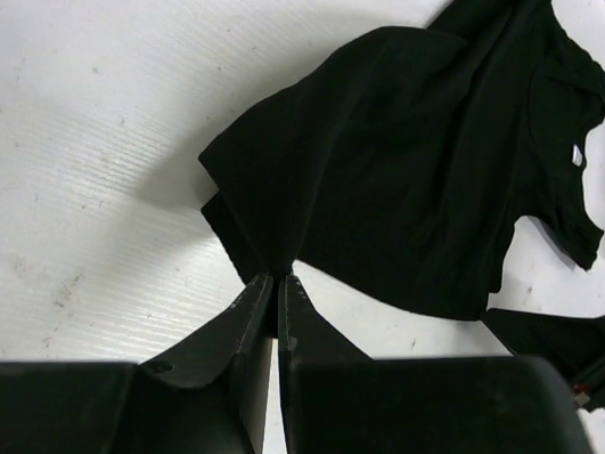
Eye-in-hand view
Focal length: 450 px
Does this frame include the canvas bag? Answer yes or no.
no
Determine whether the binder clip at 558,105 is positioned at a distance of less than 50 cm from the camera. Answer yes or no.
There isn't a binder clip in this view.
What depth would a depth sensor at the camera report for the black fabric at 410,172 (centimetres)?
approximately 34.9 cm
